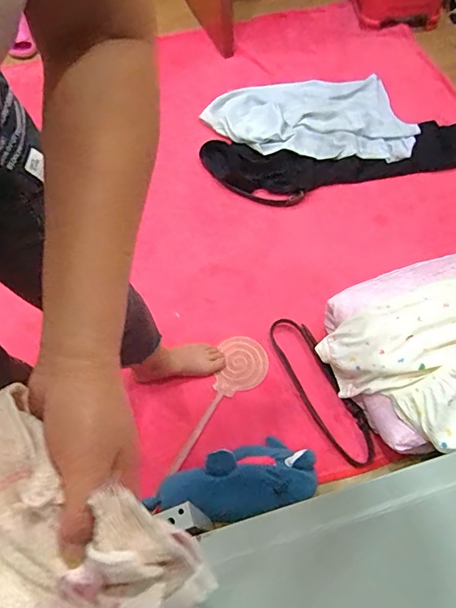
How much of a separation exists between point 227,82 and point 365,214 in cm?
76.2

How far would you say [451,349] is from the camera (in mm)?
925

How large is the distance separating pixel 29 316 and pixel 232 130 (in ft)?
2.980

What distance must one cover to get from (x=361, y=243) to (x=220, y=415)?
719 mm

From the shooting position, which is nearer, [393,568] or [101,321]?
[101,321]

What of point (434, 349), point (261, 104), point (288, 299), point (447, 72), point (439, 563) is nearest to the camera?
point (439, 563)

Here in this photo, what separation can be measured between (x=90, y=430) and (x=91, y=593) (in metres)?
0.095

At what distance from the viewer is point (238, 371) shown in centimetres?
117.9

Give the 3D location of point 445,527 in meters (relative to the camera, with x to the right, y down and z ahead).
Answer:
(0.176, 0.180, 0.364)

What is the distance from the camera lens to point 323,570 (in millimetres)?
357

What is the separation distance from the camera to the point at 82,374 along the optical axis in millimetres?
273

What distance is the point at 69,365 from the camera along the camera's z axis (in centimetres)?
27.1

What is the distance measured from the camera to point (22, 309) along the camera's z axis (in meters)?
1.240

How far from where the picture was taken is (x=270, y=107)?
160.3cm

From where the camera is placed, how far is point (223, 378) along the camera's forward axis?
1171 millimetres

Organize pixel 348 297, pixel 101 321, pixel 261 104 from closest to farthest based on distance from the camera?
1. pixel 101 321
2. pixel 348 297
3. pixel 261 104

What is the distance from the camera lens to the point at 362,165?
4.938 feet

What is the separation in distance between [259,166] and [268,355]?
0.640 meters

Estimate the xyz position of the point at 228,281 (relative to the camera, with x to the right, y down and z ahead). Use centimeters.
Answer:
(0.3, -6.6, 134.1)

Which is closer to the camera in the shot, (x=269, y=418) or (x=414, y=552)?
(x=414, y=552)

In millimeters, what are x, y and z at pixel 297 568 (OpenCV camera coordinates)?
(55, 210, 357)

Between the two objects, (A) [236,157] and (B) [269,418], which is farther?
(A) [236,157]

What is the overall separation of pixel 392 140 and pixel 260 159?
1.497 feet
